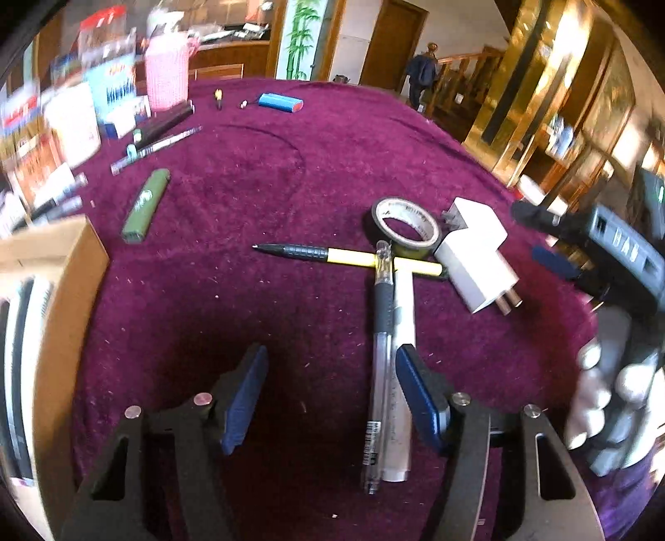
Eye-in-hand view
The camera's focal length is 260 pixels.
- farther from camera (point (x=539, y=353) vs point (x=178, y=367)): point (x=539, y=353)
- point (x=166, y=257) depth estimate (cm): 14.3
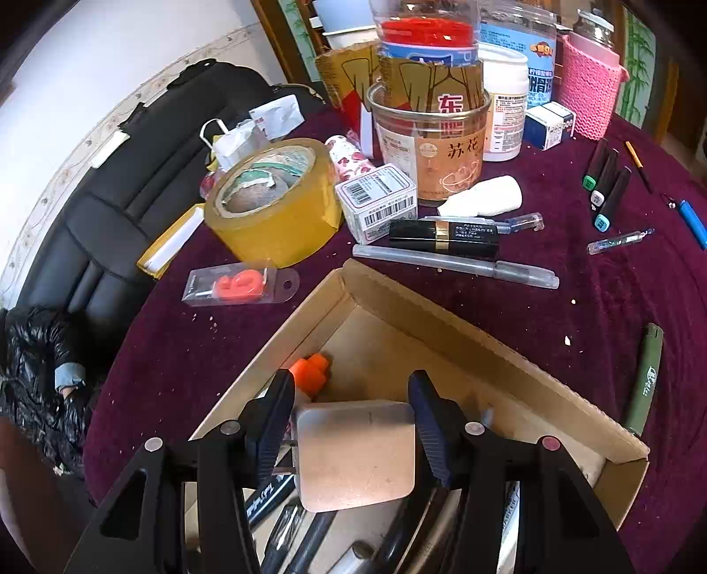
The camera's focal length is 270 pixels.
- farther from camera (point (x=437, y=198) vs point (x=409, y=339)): point (x=437, y=198)
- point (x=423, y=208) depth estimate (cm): 18.7
